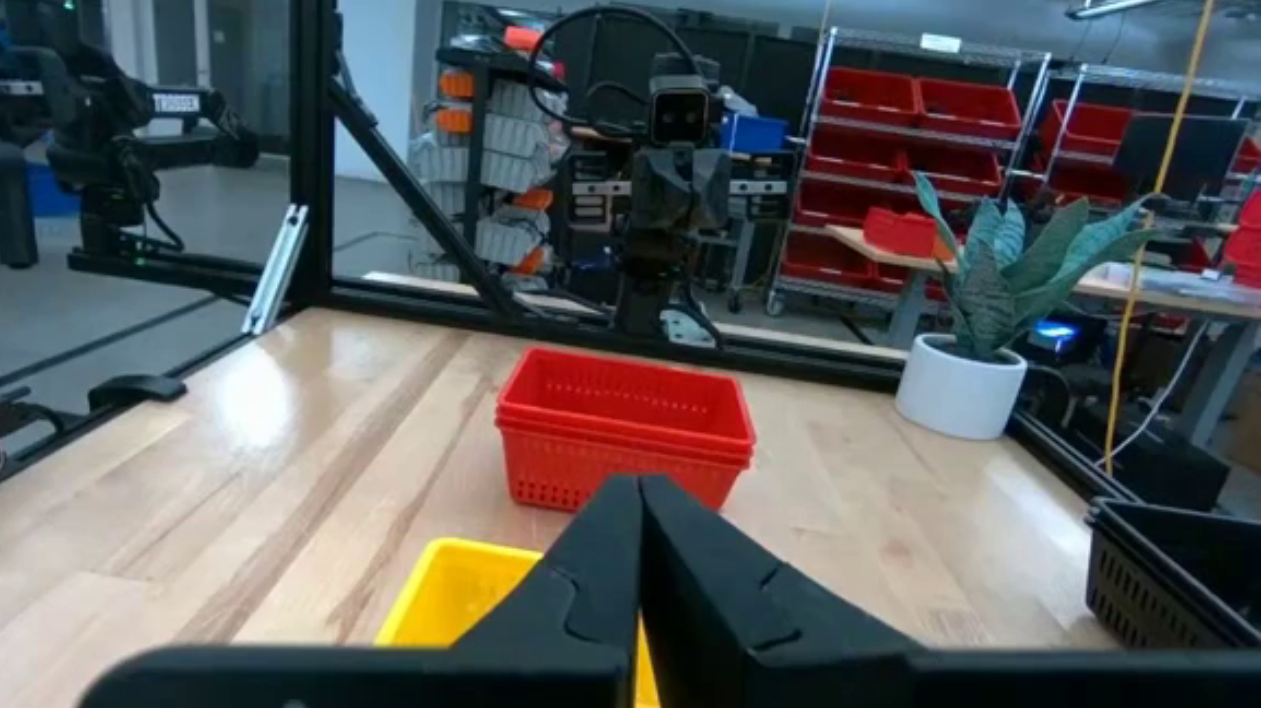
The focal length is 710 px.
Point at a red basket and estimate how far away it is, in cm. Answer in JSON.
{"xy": [971, 110], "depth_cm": 379.6}
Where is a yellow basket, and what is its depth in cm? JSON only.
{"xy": [466, 573], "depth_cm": 26.6}
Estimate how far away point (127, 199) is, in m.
0.75
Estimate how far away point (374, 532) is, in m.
0.39
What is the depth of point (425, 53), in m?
4.24
